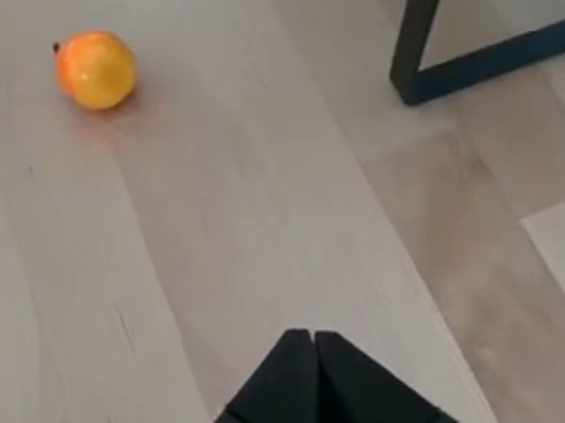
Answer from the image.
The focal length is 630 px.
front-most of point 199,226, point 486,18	point 199,226
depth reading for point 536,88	28 centimeters
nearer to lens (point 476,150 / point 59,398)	point 59,398
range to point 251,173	26 centimeters
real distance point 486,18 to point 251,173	14 centimeters
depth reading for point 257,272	24 centimeters
